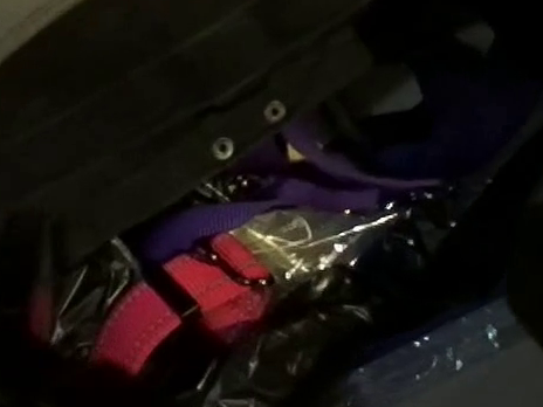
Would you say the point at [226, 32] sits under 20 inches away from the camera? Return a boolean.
true
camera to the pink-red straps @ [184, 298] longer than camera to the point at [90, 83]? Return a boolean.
true
